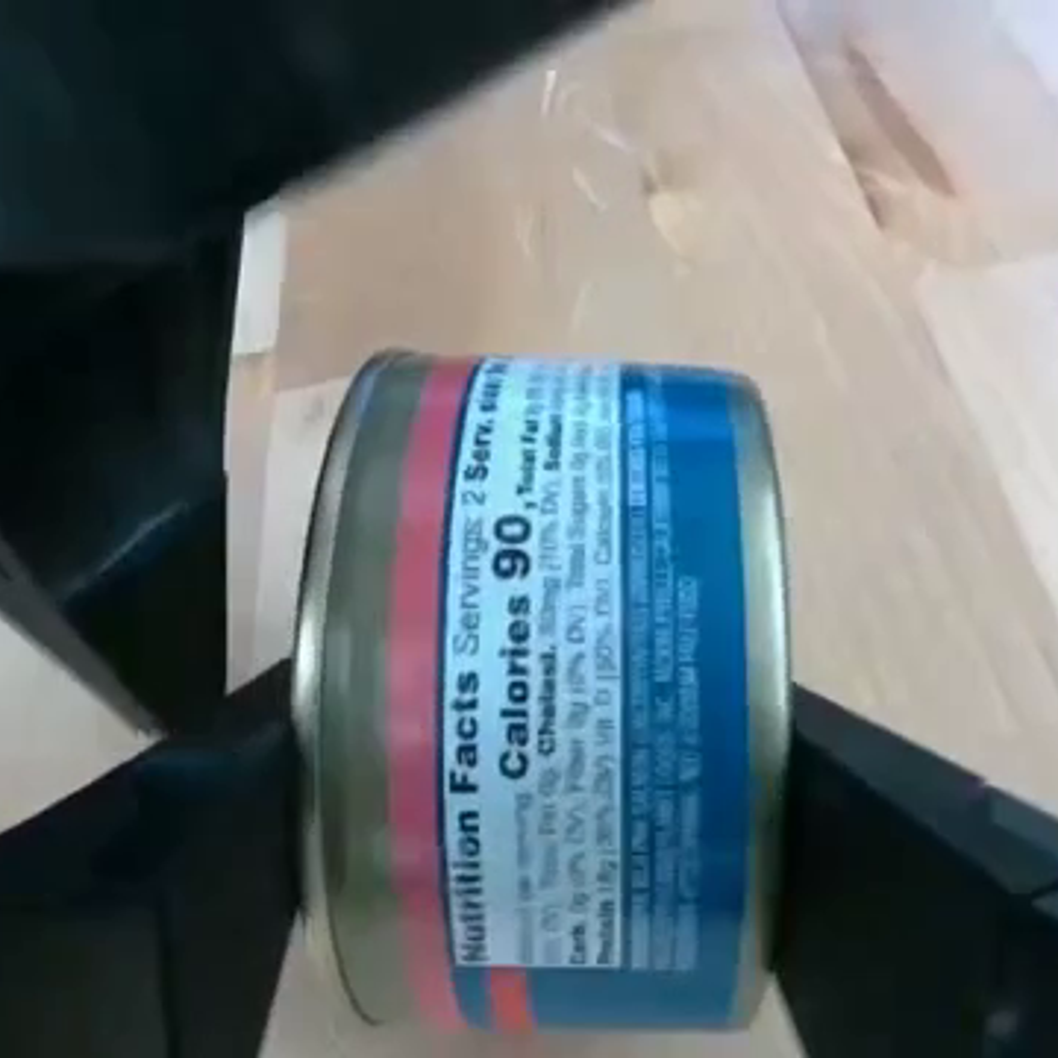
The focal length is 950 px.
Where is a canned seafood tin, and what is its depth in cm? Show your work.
Pixel: (542, 692)
Endpoints: (300, 689), (785, 697)
Span in the image = sqrt((785 - 300)**2 + (697 - 689)**2) = 485 px
Physical span ~ 4.3 cm
Depth = focal length * physical span / span in the image = 950 * 4.3 / 485 = 8.4 cm
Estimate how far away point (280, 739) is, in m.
0.08
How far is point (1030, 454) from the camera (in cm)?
16.5
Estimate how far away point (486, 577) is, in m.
0.09
